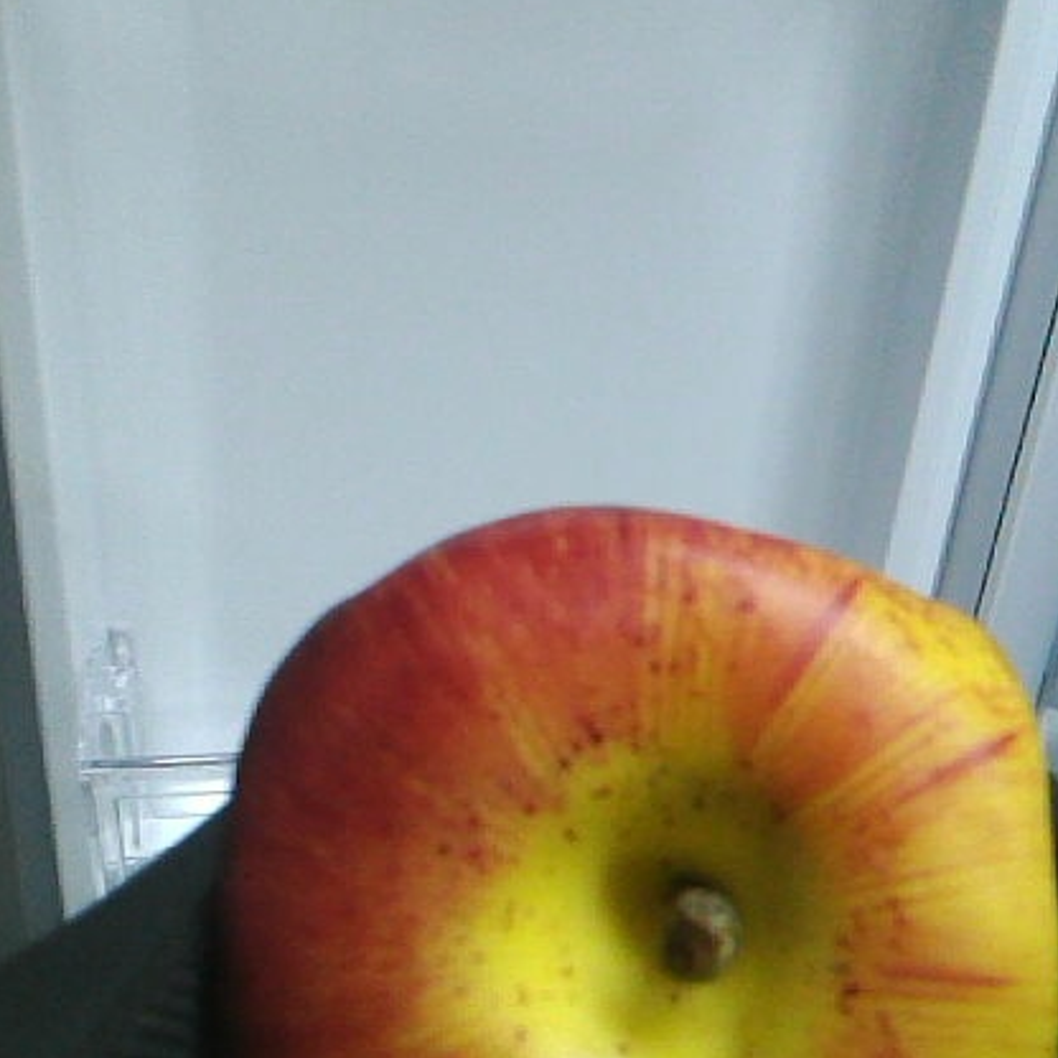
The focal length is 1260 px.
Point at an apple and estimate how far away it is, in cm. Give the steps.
Pixel: (649, 860)
Endpoints: (227, 849), (1051, 849)
Apparent size = 1051 − 227 = 824 px
Physical size ≈ 5.8 cm
Depth = focal length × physical size ÷ apparent size = 1260 × 5.8 ÷ 824 = 8.9 cm
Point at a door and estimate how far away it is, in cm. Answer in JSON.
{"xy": [471, 275], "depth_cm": 41.9}
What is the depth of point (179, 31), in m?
0.36
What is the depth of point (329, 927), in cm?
8.4
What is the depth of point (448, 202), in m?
0.41
